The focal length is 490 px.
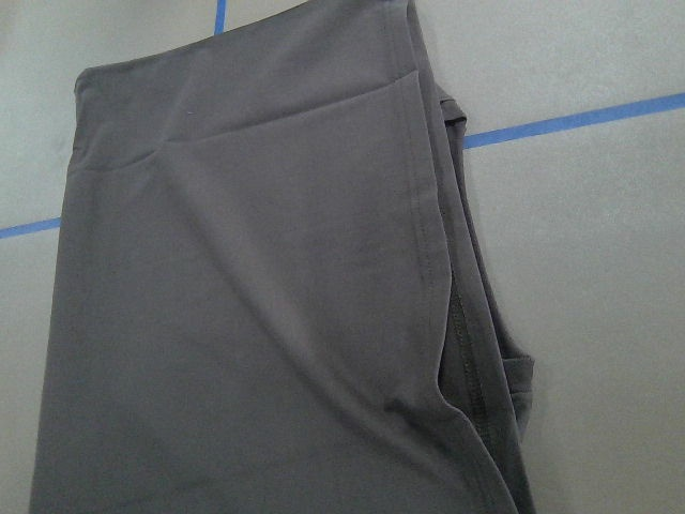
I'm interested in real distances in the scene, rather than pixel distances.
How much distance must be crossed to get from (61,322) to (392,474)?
29.6 cm

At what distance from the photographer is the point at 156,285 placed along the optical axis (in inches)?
15.26

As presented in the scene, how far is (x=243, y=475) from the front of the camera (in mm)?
311

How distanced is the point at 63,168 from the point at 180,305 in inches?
8.55

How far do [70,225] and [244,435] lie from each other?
26.1 centimetres

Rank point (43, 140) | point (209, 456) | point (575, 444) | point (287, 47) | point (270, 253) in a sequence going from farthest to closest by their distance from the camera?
point (43, 140), point (287, 47), point (270, 253), point (209, 456), point (575, 444)

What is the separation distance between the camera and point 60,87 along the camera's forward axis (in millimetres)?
526

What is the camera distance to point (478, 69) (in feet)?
1.173

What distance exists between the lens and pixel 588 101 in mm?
320

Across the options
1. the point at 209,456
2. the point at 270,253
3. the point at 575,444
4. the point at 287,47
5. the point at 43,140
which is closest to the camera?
the point at 575,444

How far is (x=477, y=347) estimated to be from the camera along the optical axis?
11.43 inches

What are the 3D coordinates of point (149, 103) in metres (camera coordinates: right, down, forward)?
(-0.183, -0.143, 0.467)

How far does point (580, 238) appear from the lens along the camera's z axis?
0.961ft

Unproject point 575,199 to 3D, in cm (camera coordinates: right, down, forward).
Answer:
(14.1, -3.4, 30.2)

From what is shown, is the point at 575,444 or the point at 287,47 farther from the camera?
the point at 287,47

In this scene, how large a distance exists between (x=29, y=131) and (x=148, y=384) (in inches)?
13.13

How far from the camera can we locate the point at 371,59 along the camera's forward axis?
1.294 feet

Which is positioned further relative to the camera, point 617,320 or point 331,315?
point 331,315

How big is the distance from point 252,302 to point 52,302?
191 millimetres

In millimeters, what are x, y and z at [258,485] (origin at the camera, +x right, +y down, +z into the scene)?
(-53, 142, 306)

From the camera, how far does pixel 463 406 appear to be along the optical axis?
0.927 ft

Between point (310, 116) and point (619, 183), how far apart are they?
0.226 meters

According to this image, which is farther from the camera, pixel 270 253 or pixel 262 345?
pixel 270 253
